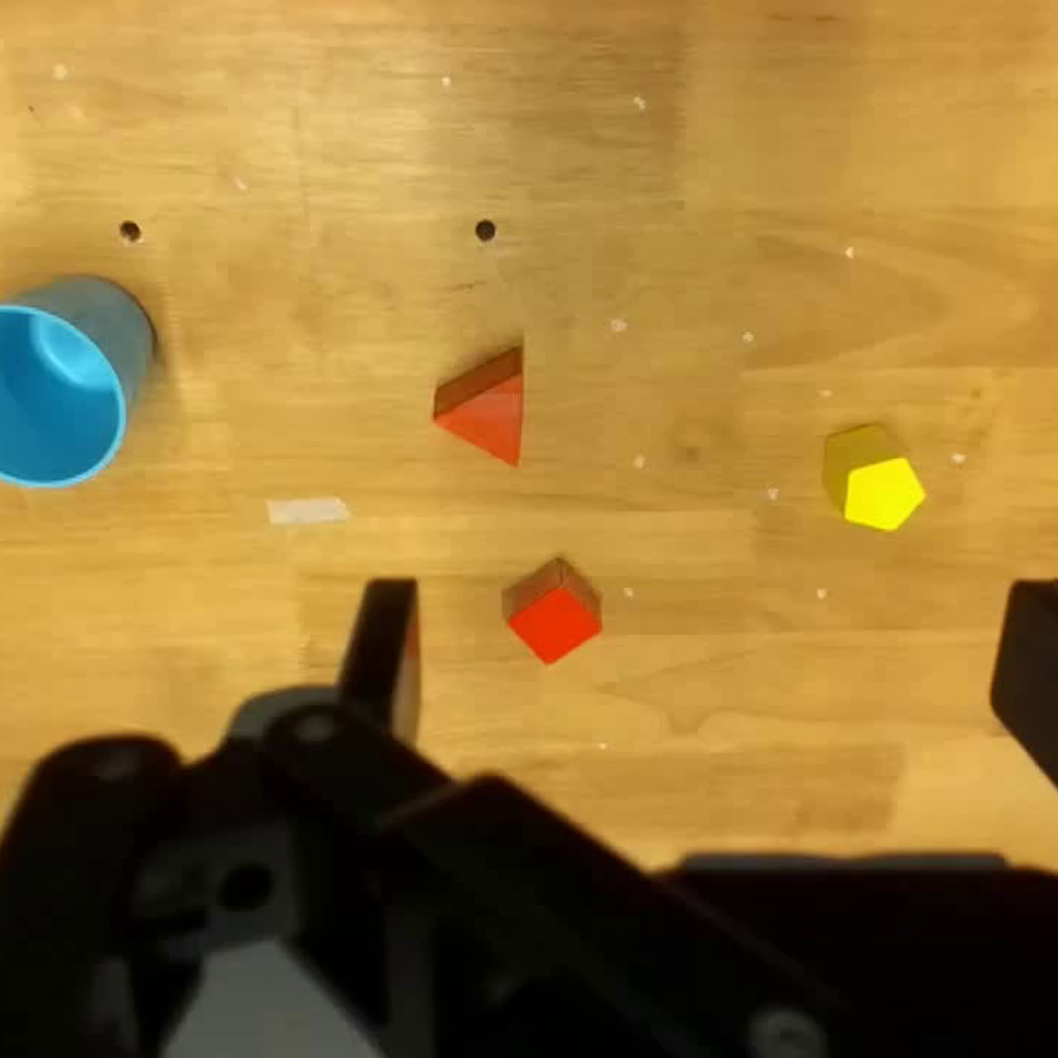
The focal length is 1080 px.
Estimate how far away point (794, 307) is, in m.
0.530
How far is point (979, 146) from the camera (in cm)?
49.6
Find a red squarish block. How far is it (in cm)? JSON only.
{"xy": [551, 604], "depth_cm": 57.9}
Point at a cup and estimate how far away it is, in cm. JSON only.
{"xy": [41, 357], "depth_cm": 52.5}
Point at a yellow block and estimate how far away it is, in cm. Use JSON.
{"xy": [870, 479], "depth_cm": 53.9}
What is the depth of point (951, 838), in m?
0.693
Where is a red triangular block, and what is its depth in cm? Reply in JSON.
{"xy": [479, 398], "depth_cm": 51.3}
